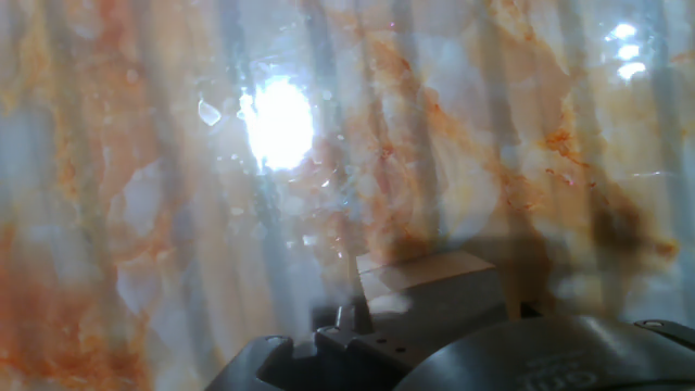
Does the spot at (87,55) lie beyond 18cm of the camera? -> Yes.
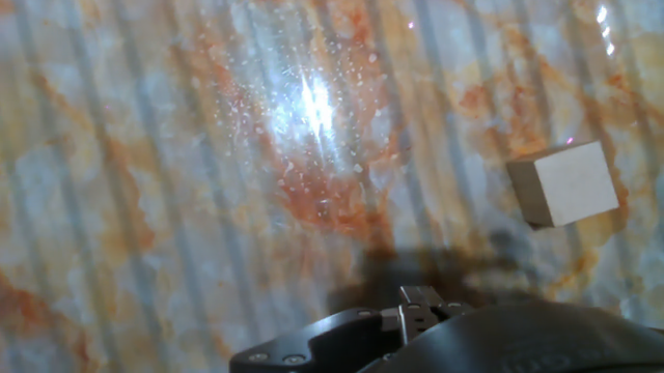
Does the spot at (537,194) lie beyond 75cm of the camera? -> No.
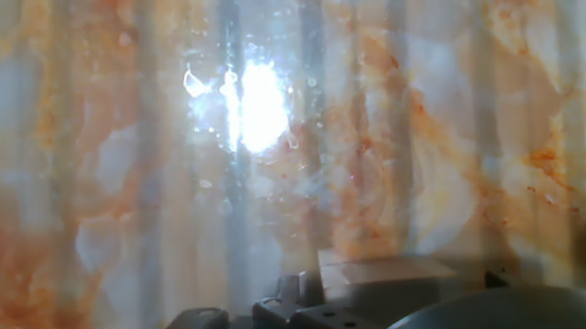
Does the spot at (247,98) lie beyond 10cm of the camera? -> Yes.
